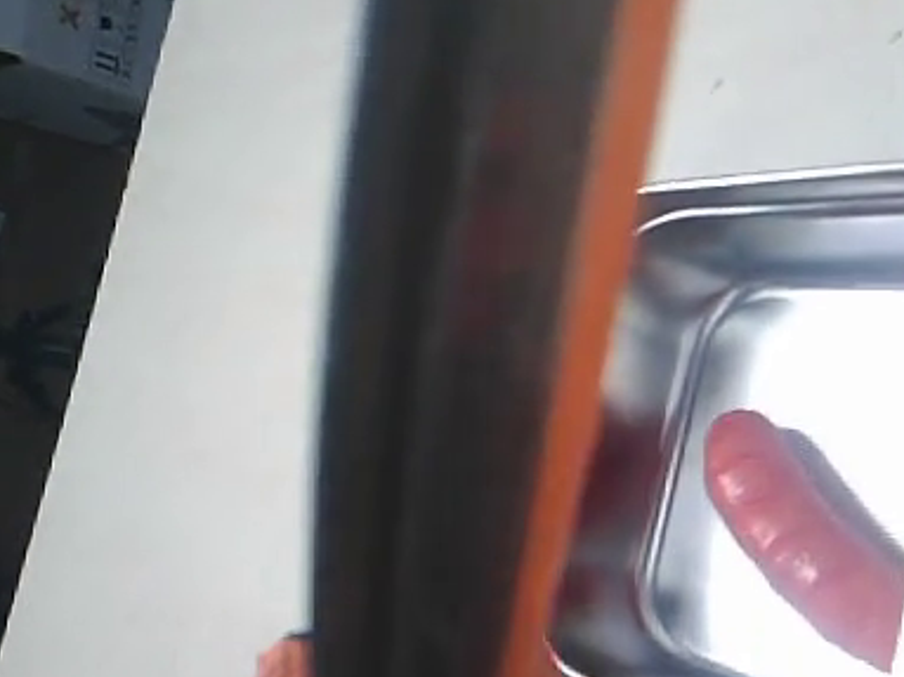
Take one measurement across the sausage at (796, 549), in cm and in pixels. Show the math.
Real size ≈ 3.0 cm
Edges: (766, 575), (845, 508)
Size in pixels = √((845 − 766)² + (575 − 508)²) = 104 px
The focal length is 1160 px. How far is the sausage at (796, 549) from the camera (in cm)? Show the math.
Distance from the camera = focal length × real size / size in pixels = 1160 × 3.0 / 104 = 33.5 cm
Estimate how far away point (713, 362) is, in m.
0.389
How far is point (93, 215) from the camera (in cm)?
178.6
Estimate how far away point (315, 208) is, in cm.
61.5
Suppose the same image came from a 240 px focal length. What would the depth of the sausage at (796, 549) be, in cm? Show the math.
Distance from the camera = focal length × real size / size in pixels = 240 × 3.0 / 104 = 6.9 cm
